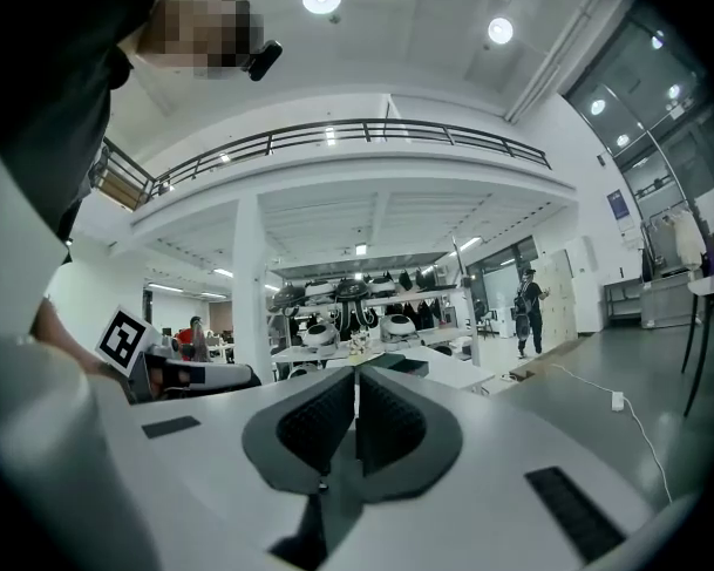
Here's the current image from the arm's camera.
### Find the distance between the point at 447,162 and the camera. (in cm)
Around 165.4cm.

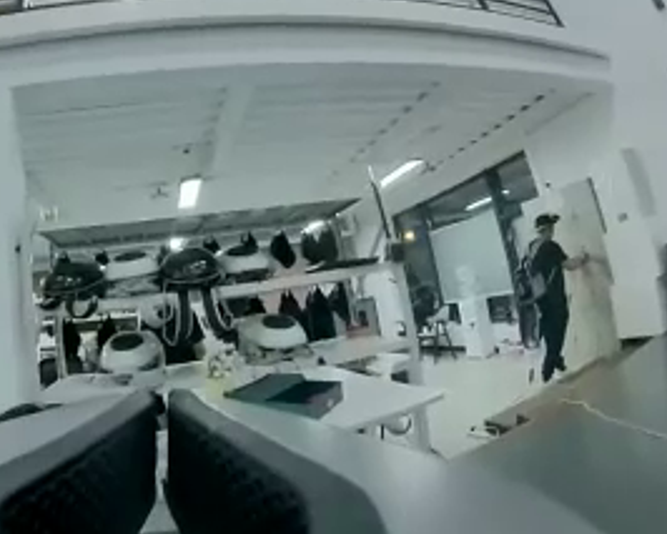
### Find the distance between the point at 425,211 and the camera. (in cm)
Around 673.4cm.

